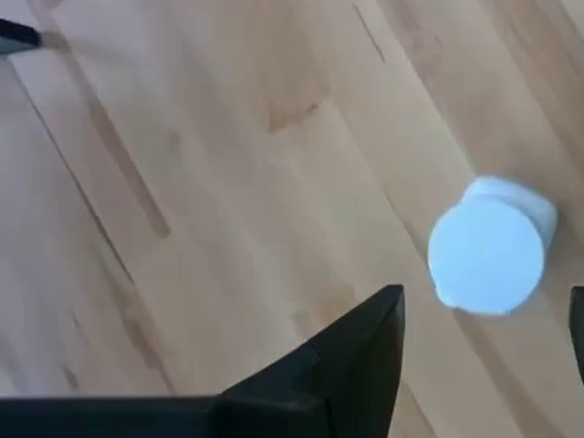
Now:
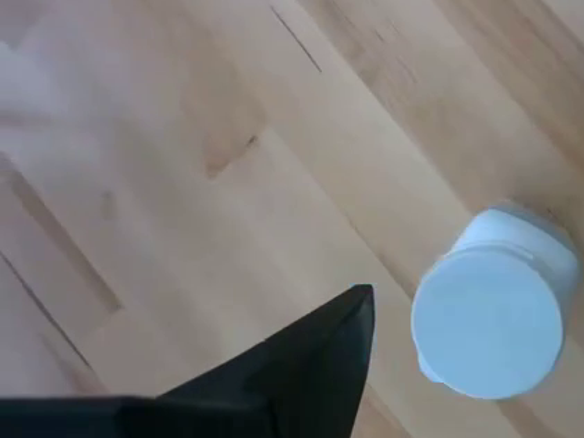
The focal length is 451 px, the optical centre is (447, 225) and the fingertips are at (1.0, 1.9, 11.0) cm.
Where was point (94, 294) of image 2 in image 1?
[147, 217]
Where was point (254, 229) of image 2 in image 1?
[301, 185]
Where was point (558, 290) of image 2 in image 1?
[544, 236]
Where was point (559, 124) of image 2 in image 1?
[569, 126]
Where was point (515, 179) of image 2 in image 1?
[525, 167]
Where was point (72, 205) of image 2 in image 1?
[141, 136]
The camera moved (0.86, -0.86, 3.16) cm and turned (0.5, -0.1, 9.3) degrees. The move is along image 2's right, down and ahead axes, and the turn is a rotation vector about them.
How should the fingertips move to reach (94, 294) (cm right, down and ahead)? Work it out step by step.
In image 1: (147, 217)
Lens distortion: small
Corrected for the turn = (147, 217) rotated by (-0.5, 0.1, -9.3) degrees = (151, 269)
Disparity in x = 151 - 94 = 57 px
Pixels from centre = 151 - 447 = -296 px
Depth = (focal length * move right - pixels from centre * move ahead) / disparity = (451 * 0.86 - (-296) * 3.16) / 57 = (387.86 - (-935.36)) / 57 = 1323.22 / 57 = 23.2 cm
Right of the camera ≈ -18.4 cm
Down from the camera ≈ 3.6 cm
Offset = (right, down, depth) - fingertips = (-18.4, 3.6, 23.2) - (1.0, 1.9, 11.0) = (-19.4, 1.7, 12.2) cm
Would closing now pinch that exact spot? no
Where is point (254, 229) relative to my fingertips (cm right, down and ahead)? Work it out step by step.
In image 1: (301, 185)
Lens distortion: small
Corrected for the turn = (301, 185) rotated by (-0.5, 0.1, -9.3) degrees = (298, 213)
Disparity in x = 298 - 254 = 44 px
Pixels from centre = 298 - 447 = -149 px
Depth = (focal length * move right - pixels from centre * move ahead) / disparity = (451 * 0.86 - (-149) * 3.16) / 44 = (387.86 - (-470.84)) / 44 = 858.7 / 44 = 19.5 cm
Right of the camera = (x - centre x) * depth / focal length = (254 - 447) * 19.5 / 451 = -8.3 cm
Down from the camera = (y - centre y) * depth / focal length = (229 - 225) * 19.5 / 451 = 0.2 cm
Offset = (right, down, depth) - fingertips = (-8.3, 0.2, 19.5) - (1.0, 1.9, 11.0) = (-9.3, -1.7, 8.5) cm
Would closing now pinch that exact spot? no
